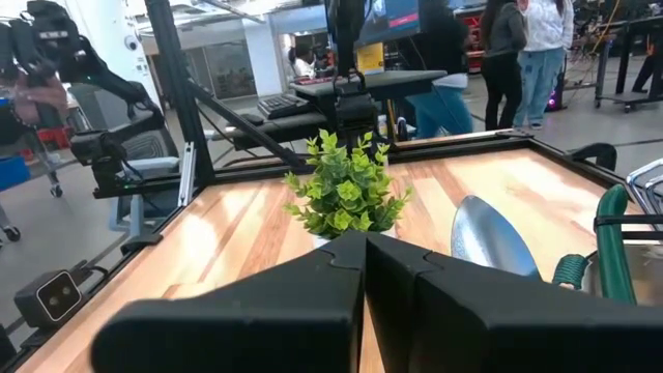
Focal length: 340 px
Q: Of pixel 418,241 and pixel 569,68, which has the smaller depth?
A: pixel 418,241
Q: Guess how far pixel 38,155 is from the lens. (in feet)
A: 11.7
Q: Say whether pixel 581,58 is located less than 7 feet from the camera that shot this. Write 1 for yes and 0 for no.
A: 0
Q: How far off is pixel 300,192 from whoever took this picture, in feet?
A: 1.1
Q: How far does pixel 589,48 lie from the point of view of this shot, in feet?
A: 13.3
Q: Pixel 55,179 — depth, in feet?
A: 12.6
